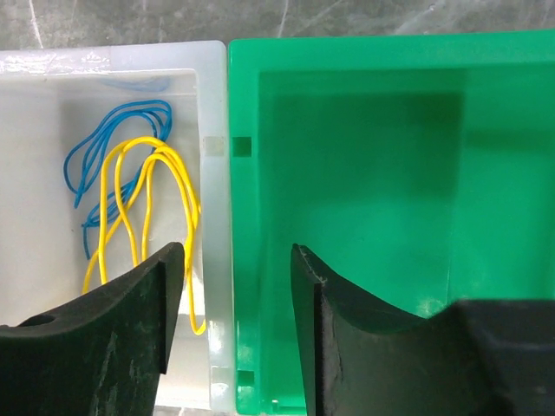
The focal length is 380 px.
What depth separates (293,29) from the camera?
19.5cm

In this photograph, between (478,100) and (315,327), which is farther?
(478,100)

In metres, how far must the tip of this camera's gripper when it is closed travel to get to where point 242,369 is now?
0.04

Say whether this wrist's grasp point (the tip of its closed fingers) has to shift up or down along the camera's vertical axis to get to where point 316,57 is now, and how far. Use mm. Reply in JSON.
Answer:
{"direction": "up", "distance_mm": 67}

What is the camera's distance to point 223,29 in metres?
0.20

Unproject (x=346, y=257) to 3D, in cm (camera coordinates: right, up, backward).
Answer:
(3.9, -2.8, -21.7)

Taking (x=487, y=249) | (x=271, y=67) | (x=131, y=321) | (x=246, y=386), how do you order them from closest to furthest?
(x=131, y=321) → (x=271, y=67) → (x=246, y=386) → (x=487, y=249)

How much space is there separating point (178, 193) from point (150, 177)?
0.02 metres

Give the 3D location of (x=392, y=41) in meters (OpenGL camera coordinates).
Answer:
(0.036, 0.053, -0.122)

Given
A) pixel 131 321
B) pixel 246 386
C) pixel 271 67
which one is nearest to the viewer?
pixel 131 321

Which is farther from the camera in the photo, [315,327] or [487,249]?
[487,249]

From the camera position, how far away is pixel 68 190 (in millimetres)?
212

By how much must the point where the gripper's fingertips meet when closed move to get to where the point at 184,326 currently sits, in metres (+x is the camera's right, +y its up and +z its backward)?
(-0.041, -0.055, -0.080)

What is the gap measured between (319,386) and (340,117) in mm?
142

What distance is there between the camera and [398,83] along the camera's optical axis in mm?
193

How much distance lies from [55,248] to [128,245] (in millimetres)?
39

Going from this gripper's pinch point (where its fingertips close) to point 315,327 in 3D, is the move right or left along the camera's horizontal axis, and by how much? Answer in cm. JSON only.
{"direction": "right", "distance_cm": 2.6}

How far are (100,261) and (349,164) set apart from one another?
0.15 m

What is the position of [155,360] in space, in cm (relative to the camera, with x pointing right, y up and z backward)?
(-3.5, -4.4, -10.6)

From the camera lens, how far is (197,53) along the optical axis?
12.4cm

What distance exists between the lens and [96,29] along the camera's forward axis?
19.7 centimetres

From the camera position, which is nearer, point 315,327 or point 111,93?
point 315,327

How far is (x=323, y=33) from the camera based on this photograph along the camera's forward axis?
19.4cm

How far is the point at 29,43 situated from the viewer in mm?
200

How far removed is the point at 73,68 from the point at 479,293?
0.20 m

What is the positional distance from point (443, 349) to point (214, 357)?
12.2 cm

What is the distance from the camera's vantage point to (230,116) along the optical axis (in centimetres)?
12.7
